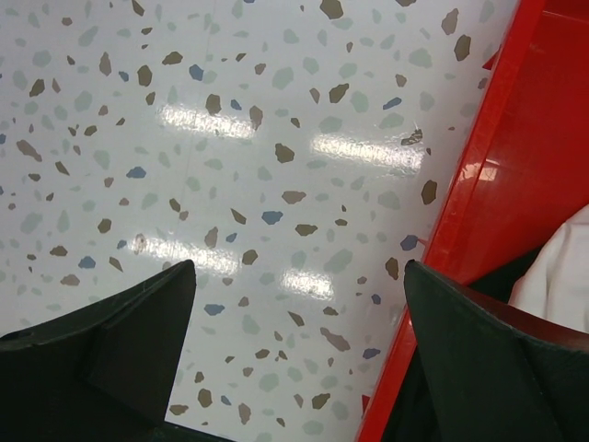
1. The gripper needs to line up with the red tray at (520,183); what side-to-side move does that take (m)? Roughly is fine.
right: 0.18
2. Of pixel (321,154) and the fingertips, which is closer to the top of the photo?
pixel (321,154)
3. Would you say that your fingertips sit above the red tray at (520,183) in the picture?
no
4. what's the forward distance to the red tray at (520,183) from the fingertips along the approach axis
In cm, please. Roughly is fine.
13
